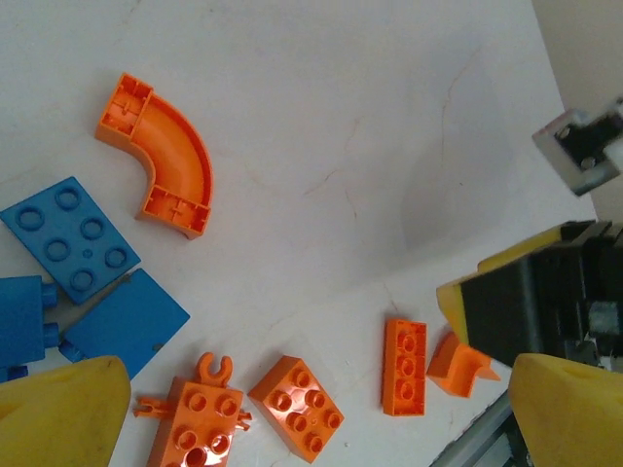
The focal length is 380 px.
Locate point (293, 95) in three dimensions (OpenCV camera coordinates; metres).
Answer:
(-0.013, -0.096, 0.268)

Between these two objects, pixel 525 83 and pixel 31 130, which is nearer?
pixel 31 130

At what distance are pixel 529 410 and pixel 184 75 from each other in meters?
0.229

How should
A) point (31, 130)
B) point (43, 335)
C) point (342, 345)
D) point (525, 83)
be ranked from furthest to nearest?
point (525, 83), point (342, 345), point (31, 130), point (43, 335)

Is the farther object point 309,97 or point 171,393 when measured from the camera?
point 309,97

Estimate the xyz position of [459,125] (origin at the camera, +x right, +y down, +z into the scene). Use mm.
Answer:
(148, -107, 380)

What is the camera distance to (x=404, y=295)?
0.296 metres

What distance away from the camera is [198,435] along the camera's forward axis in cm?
17.6

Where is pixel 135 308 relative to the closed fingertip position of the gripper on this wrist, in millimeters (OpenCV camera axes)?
(-76, -3, 67)

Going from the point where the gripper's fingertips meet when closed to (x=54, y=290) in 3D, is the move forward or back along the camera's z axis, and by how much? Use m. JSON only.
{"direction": "forward", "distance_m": 0.055}

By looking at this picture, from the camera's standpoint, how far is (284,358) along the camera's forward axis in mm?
227

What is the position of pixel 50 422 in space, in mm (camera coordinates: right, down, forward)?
(-48, 35, 70)

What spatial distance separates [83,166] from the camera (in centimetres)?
18.6

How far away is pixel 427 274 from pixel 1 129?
11.34 inches

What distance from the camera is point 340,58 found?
0.986ft

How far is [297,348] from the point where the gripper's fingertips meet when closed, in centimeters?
14.7

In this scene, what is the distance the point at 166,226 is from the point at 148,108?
0.203 feet

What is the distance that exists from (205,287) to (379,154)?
17.5 centimetres

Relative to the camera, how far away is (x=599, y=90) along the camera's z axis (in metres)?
0.561

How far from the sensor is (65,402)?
74mm

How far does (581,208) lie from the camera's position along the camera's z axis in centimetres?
51.3

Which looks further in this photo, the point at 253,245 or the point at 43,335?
the point at 253,245

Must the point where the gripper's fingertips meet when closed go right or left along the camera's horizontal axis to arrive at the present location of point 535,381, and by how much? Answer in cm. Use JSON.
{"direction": "right", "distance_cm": 4.7}

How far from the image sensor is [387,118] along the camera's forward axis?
12.61 inches

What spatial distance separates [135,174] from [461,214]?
280 mm

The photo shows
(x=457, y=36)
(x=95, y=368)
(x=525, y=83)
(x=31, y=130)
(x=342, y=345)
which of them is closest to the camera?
(x=95, y=368)

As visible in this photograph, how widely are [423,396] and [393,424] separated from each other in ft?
0.096
